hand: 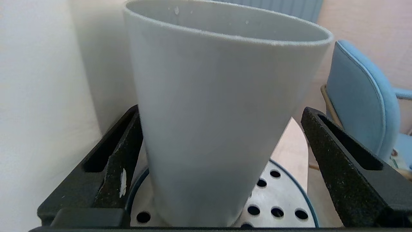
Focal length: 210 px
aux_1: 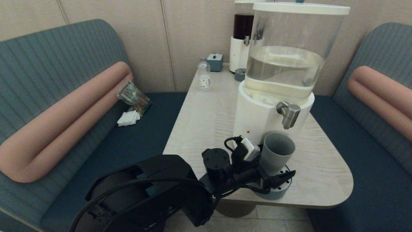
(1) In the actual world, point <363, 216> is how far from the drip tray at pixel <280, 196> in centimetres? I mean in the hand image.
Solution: 7.9 cm.
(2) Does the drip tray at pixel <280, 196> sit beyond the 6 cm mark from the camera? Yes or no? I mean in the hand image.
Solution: Yes.
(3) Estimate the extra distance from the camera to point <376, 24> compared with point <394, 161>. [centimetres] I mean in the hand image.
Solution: 30.7 cm.
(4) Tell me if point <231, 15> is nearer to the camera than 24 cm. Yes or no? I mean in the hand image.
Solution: Yes.
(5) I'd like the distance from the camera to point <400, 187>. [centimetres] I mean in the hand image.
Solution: 7.2 cm.
